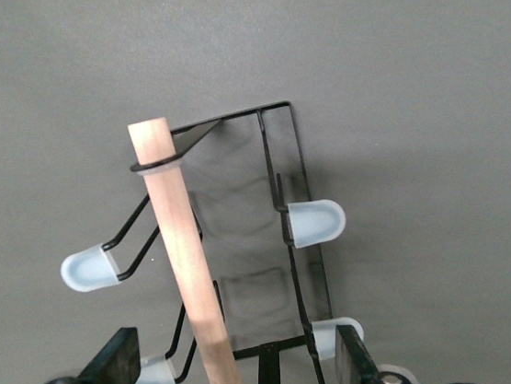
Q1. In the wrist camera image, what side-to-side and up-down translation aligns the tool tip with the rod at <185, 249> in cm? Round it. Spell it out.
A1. left two centimetres, then up five centimetres

